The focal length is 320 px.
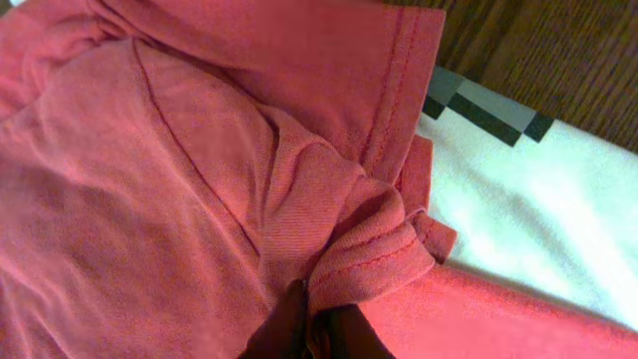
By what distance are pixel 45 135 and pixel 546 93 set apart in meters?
0.223

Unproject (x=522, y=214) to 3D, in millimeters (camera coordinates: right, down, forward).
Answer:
(72, 13, 113)

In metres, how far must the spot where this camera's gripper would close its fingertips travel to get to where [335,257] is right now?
0.013

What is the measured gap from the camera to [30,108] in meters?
0.166

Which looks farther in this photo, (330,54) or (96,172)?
(96,172)

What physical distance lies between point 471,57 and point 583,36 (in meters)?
0.038

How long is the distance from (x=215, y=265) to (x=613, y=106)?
156 mm

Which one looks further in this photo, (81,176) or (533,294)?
(81,176)

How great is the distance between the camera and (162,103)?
13.1 centimetres

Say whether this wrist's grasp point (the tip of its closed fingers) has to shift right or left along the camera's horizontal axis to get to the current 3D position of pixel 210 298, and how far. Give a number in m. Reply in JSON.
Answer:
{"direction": "left", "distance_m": 0.041}

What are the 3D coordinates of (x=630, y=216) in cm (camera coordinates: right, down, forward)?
(10.2, 1.2, 10.4)

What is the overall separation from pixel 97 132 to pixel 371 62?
126 millimetres

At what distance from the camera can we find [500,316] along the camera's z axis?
10.6 centimetres

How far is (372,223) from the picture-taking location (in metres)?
0.099

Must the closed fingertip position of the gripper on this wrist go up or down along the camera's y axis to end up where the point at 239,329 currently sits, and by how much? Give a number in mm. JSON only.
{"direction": "down", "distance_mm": 22}

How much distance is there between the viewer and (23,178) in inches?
6.43

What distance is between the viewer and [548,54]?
0.386ft

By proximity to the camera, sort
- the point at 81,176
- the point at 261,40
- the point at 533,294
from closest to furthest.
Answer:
the point at 533,294, the point at 261,40, the point at 81,176

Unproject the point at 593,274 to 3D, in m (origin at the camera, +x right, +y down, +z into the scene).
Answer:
(0.091, 0.032, 0.105)

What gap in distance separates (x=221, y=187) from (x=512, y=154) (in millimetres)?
107

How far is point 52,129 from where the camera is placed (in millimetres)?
156

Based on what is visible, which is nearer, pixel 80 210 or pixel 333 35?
pixel 333 35

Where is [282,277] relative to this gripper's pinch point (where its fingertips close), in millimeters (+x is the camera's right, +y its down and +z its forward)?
(-10, -4, 6)

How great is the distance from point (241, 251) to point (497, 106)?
0.356 ft

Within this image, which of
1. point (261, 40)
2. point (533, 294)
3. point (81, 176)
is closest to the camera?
point (533, 294)

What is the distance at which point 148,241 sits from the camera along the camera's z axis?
0.139 metres

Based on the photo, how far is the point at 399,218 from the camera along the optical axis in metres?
0.101
